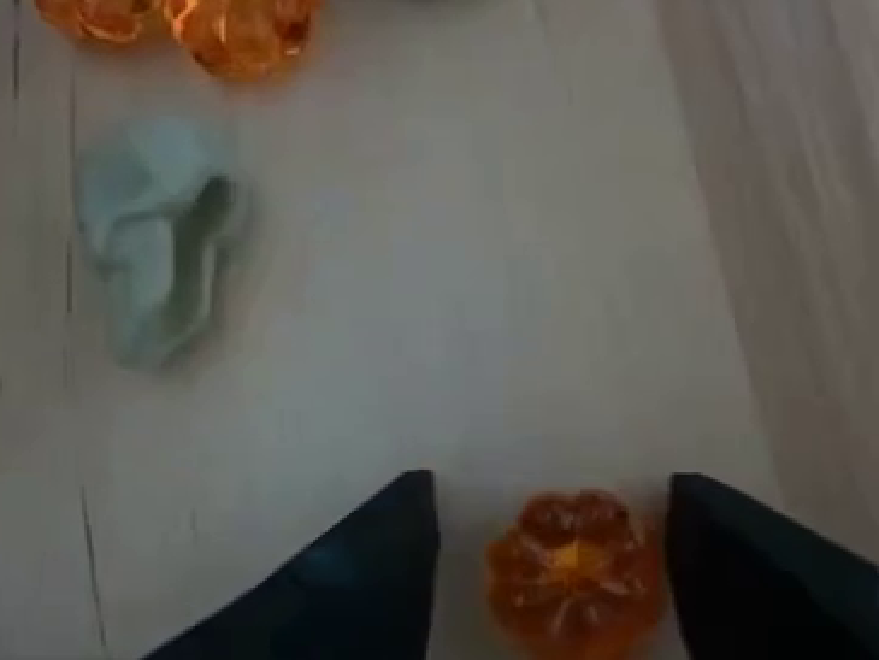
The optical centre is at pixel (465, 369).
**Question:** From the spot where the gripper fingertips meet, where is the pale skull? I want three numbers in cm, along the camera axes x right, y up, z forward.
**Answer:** (-5.2, 3.6, -0.5)

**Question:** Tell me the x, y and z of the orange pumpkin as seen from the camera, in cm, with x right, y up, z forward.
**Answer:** (1.2, -2.4, 9.4)

